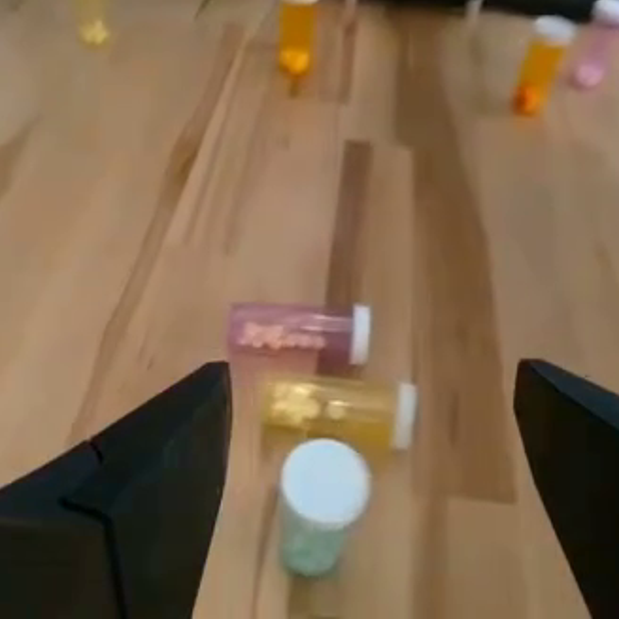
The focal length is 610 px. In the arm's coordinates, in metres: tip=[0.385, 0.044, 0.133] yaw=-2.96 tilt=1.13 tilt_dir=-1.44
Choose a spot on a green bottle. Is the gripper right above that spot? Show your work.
Green bottle: pixel (317, 502)
Spot straight below the gripper: (316, 615)
Error right in the image ≈ -0.006 m
Error up in the image ≈ 0.013 m
Image right, in the arm's axes = (cos(yaw), sin(yaw)) = (cos(-2.96), sin(-2.96)) = (-0.984, -0.181)
Image up, in the arm's axes = (-sin(yaw), cos(yaw)) = (0.181, -0.984)
Move = error right × image right + error up × image up = -0.006 × (-0.984, -0.181) + 0.013 × (0.181, -0.984) = (0.008, -0.012) m
New position = tip + move = (0.385, 0.044) + (0.008, -0.012) = (0.393, 0.032) m
Distance to move = √(0.008² + (-0.012)²) = 0.014 m
Lined up (within 0.02 m)? 0.014 < 0.02, so yes
